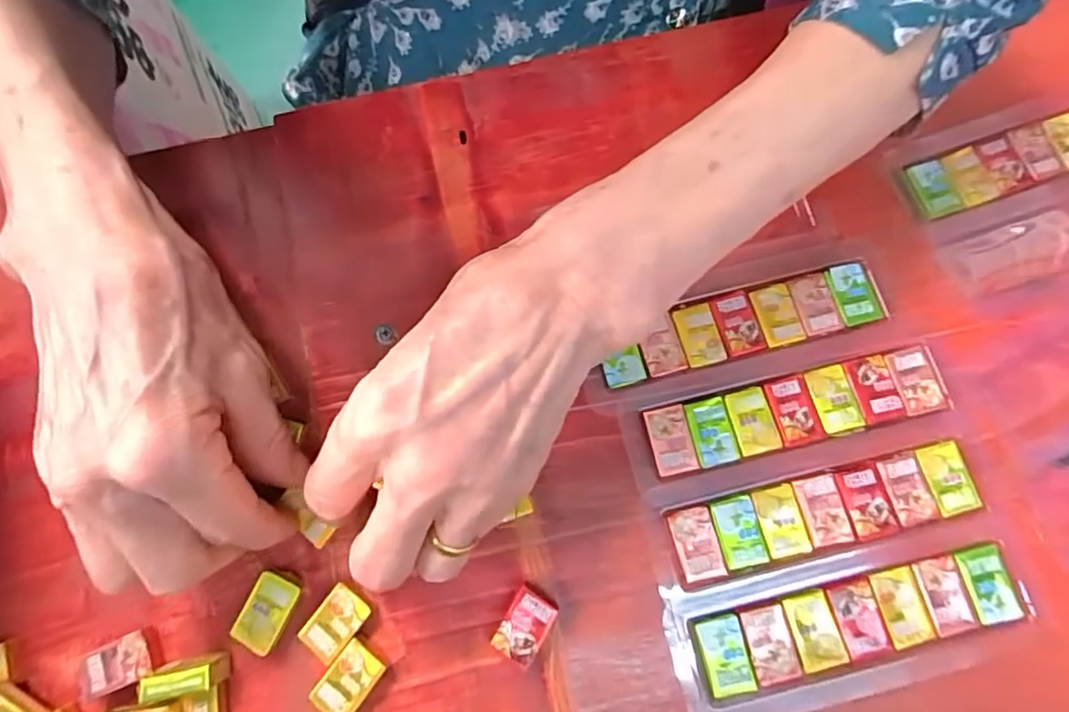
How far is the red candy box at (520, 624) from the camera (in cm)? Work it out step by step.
Edge pixels: (542, 591), (507, 658)
True size ≈ 2.8 cm
Size in pixels = √((542 - 507)² + (658 - 591)²) = 76 px
Focal length ≈ 570 px
Distance from the camera = focal length · true size / size in pixels = 570 · 2.8 / 76 = 21.0 cm
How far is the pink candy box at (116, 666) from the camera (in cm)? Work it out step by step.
Edge pixels: (80, 682), (151, 651)
True size ≈ 2.9 cm
Size in pixels = √((151 - 80)² + (682 - 651)²) = 77 px
Distance from the camera = focal length · true size / size in pixels = 570 · 2.9 / 77 = 21.5 cm
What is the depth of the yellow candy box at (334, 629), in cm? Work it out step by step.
Edge pixels: (358, 593), (311, 652)
True size ≈ 2.9 cm
Size in pixels = √((358 - 311)² + (652 - 593)²) = 75 px
Distance from the camera = focal length · true size / size in pixels = 570 · 2.9 / 75 = 22.0 cm
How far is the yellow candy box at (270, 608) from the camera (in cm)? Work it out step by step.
Edge pixels: (285, 573), (246, 649)
True size ≈ 3.3 cm
Size in pixels = √((285 - 246)² + (649 - 573)²) = 85 px
Distance from the camera = focal length · true size / size in pixels = 570 · 3.3 / 85 = 22.1 cm
